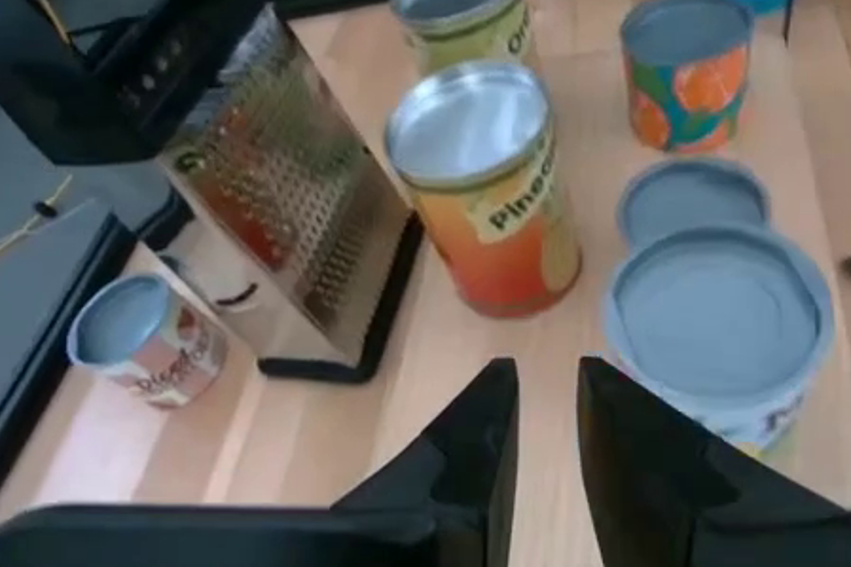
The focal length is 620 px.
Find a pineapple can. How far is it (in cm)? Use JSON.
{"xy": [482, 182], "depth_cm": 22.4}
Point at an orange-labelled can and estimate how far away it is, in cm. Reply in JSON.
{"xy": [687, 67], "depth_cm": 28.8}
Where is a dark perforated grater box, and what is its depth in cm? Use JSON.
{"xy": [285, 182], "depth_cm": 29.4}
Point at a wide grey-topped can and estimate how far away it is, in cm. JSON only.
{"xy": [721, 323], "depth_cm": 18.4}
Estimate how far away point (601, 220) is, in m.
0.320
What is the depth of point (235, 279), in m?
0.289
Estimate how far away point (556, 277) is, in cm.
28.1
